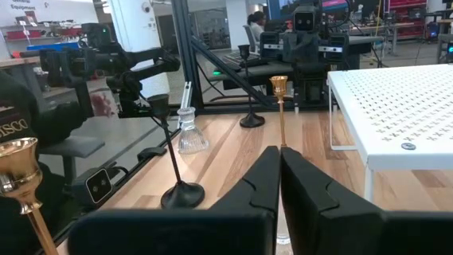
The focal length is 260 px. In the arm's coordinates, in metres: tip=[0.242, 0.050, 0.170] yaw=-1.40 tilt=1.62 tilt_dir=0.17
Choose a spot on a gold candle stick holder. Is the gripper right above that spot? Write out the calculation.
Gold candle stick holder: at (20, 171)
Where the gripper would land: below the picture
Offset right in the picture ~ -0.168 m
Offset up in the picture ~ 0.051 m
Picture right, in the arm's axes = (cos(yaw), sin(yaw)) = (cos(-1.40), sin(-1.40)) = (0.170, -0.985)
Picture up, in the arm's axes = (-sin(yaw), cos(yaw)) = (0.985, 0.170)
Move = offset right * picture right + offset up * picture up = -0.168 * (0.170, -0.985) + 0.051 * (0.985, 0.170) = (0.022, 0.174) m
Target = tip + move = (0.242, 0.050) + (0.022, 0.174) = (0.264, 0.224) m
Length of the move = sqrt(0.022**2 + 0.174**2) = 0.175 m
Lined up (within 0.02 m)? 0.175 >= 0.02, so no
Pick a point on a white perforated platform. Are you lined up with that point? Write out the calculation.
White perforated platform: at (434, 107)
Where the gripper would land: below the picture
Offset right in the picture ~ 0.166 m
Offset up in the picture ~ 0.150 m
Picture right, in the arm's axes = (cos(yaw), sin(yaw)) = (cos(-1.40), sin(-1.40)) = (0.170, -0.985)
Picture up, in the arm's axes = (-sin(yaw), cos(yaw)) = (0.985, 0.170)
Move = offset right * picture right + offset up * picture up = 0.166 * (0.170, -0.985) + 0.150 * (0.985, 0.170) = (0.176, -0.138) m
Target = tip + move = (0.242, 0.050) + (0.176, -0.138) = (0.418, -0.088) m
Length of the move = sqrt(0.176**2 + (-0.138)**2) = 0.224 m
Lined up (within 0.02 m)? 0.224 >= 0.02, so no
